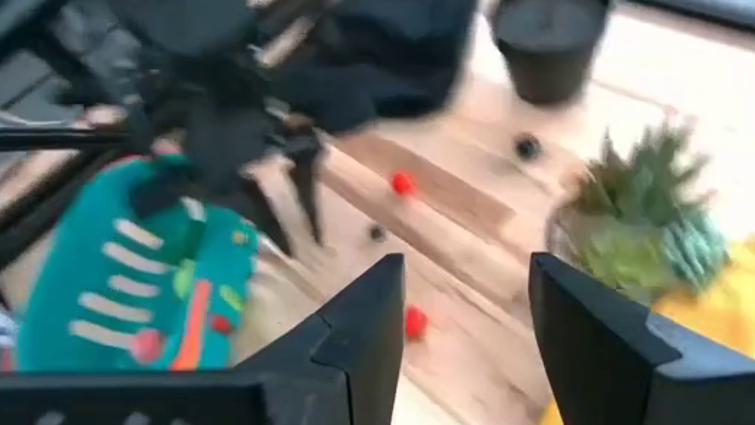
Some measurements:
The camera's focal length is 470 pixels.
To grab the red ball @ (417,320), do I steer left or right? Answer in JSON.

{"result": "left"}

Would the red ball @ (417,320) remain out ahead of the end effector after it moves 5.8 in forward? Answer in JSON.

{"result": true}

